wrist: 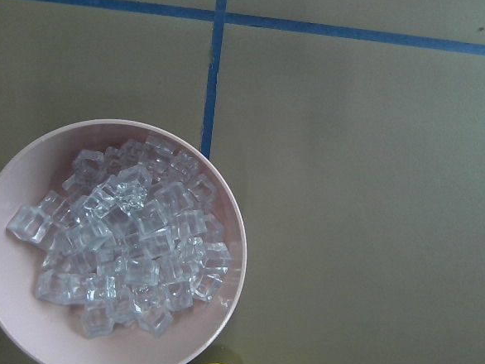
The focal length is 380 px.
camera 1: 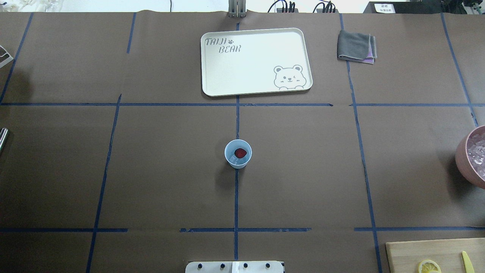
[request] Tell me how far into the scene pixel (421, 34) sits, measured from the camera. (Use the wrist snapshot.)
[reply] 15.0 inches
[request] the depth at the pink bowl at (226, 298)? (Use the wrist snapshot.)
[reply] 12.3 inches
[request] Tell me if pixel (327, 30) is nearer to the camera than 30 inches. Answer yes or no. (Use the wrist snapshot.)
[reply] yes
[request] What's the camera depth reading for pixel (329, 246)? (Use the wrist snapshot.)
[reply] 15.4 inches
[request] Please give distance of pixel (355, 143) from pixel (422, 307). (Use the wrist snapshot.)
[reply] 7.3 inches
